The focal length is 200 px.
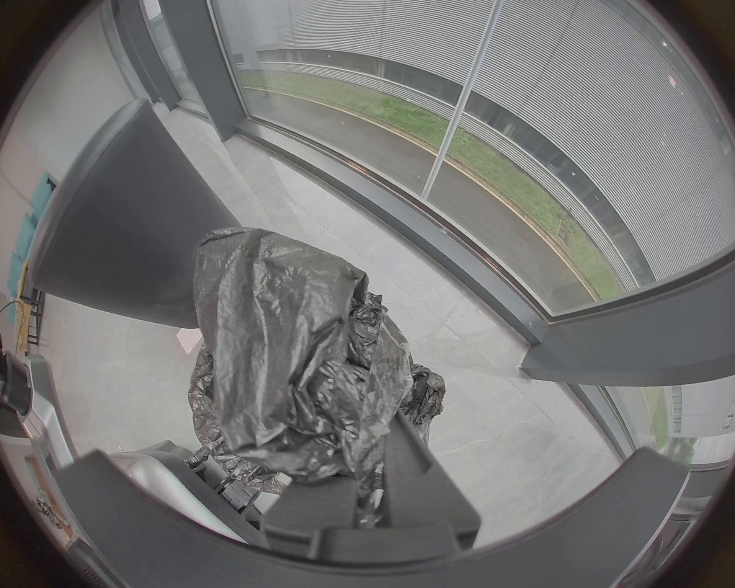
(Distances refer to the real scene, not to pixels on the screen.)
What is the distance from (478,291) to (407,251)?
8.34 inches

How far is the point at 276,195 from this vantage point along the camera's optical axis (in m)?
0.55

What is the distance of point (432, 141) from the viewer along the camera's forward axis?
1.093 ft

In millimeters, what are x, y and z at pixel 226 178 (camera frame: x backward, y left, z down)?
(-581, 523, -435)

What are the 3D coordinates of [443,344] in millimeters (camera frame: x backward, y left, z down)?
(-454, -189, 120)

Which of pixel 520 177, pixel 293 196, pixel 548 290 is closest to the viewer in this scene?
pixel 520 177

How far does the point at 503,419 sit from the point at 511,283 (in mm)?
368

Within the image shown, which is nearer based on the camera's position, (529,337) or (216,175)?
(529,337)

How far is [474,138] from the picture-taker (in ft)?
0.89

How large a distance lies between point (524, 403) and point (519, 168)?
575 millimetres

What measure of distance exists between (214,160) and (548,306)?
129.3 cm

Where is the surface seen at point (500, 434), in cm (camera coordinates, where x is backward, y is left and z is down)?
(-40.2, -36.6, 37.7)

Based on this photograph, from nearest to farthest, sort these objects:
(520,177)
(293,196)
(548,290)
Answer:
(520,177) → (548,290) → (293,196)

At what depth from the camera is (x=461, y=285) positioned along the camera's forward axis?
19.02 inches

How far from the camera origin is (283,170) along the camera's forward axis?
1.893 ft

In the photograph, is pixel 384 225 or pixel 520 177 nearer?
pixel 520 177

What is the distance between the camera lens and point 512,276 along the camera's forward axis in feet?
1.44

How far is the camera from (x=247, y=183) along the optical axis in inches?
22.43

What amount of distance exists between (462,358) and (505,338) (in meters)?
0.14

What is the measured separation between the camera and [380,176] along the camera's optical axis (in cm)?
50.6

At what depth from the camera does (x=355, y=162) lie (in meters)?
0.52

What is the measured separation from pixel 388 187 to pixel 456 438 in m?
0.69

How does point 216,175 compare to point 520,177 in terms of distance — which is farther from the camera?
point 216,175
